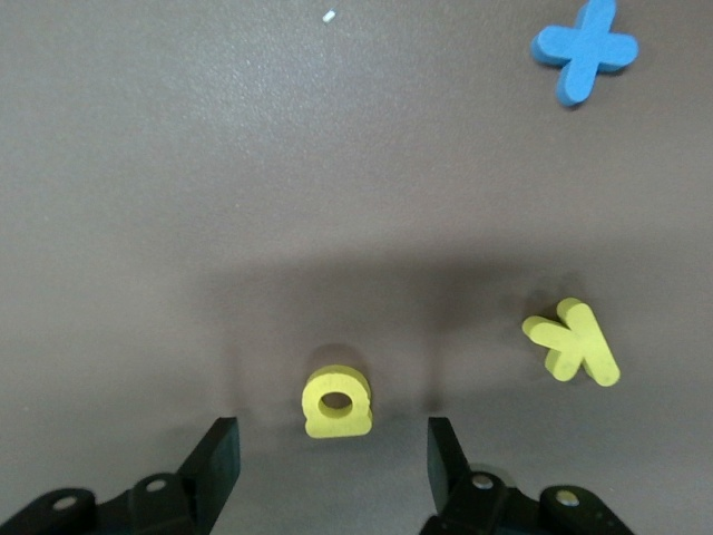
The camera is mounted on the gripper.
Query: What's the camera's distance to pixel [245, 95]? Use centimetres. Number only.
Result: 13.7
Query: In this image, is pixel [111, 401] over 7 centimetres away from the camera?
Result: Yes.
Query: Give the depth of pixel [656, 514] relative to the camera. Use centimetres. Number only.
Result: 16.6
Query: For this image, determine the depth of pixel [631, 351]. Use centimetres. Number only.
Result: 15.3
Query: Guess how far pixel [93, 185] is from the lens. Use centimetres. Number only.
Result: 14.3
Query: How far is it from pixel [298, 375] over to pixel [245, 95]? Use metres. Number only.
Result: 0.097
